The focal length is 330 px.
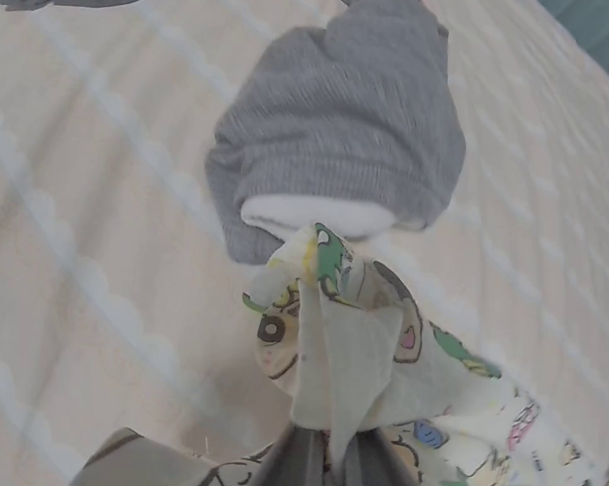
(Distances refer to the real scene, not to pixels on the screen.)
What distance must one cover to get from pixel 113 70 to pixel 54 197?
0.106m

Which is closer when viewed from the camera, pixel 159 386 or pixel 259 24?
pixel 159 386

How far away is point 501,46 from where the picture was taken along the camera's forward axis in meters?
0.409

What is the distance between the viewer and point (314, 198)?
0.166 m

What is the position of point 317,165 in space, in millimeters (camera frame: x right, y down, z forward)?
(6, -39, 161)

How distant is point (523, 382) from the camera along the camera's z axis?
228 millimetres

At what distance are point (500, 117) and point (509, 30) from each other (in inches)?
12.23

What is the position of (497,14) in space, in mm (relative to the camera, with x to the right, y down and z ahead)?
(360, -436, 479)

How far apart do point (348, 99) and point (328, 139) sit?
2.6cm

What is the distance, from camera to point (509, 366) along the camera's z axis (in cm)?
23.0

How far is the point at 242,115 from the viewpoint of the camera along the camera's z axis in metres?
0.190

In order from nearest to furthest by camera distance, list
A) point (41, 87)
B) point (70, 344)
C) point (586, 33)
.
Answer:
1. point (70, 344)
2. point (41, 87)
3. point (586, 33)

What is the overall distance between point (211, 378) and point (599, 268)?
1.502 ft

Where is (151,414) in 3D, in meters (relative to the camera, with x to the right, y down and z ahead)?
(-0.080, 0.089, 0.152)

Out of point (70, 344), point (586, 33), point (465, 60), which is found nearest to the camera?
point (70, 344)

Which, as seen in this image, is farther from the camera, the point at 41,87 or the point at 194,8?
the point at 194,8

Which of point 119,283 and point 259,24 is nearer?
point 119,283

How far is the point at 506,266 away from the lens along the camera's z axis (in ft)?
0.859

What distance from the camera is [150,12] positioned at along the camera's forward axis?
0.234 metres

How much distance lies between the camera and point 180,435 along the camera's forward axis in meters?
0.153

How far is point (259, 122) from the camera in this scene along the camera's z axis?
0.602ft

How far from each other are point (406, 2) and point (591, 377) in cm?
45.9

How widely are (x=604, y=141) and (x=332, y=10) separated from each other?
1.943ft
